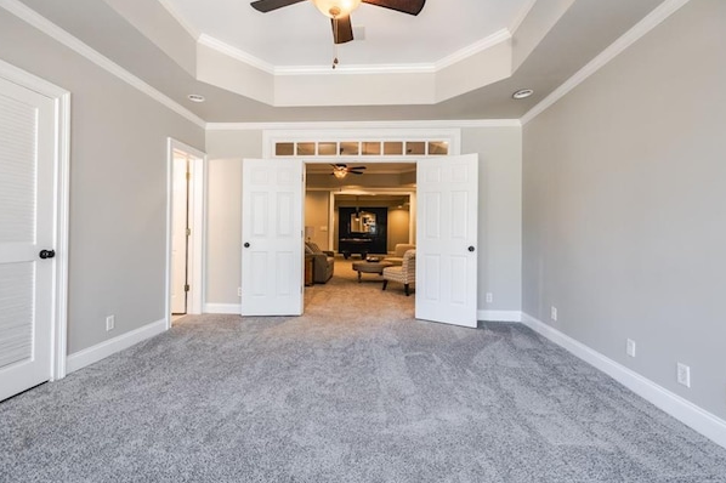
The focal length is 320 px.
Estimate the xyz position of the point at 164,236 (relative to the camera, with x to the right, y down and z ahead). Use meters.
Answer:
(-2.16, -0.06, 3.41)

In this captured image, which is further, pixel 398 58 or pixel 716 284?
pixel 398 58

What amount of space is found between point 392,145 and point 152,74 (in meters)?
2.67

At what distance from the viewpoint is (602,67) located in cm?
260

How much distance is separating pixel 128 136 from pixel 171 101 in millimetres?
799

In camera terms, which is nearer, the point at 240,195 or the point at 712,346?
the point at 712,346

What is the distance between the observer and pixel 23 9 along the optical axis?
1.95m

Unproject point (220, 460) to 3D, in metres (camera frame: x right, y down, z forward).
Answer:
(-0.68, 1.03, 1.51)

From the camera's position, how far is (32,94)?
2.06 metres

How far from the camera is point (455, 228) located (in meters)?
3.86

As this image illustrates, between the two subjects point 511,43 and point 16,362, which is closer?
point 16,362

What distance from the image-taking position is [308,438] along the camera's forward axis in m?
1.70

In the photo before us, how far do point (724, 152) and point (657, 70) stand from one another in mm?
743

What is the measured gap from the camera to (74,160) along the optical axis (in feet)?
7.80

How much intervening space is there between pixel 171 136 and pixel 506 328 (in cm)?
436

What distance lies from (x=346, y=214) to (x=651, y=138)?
1174 centimetres

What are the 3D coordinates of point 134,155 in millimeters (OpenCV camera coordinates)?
(-2169, -811, 2954)

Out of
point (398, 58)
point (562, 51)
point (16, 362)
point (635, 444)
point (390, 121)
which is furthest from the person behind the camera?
point (390, 121)

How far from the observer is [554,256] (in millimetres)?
3334

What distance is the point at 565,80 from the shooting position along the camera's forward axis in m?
3.02

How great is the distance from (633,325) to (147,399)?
10.9ft

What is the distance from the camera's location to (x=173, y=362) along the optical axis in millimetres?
2631

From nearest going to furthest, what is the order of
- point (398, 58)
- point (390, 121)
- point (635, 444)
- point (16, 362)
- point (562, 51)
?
point (635, 444) < point (16, 362) < point (562, 51) < point (398, 58) < point (390, 121)
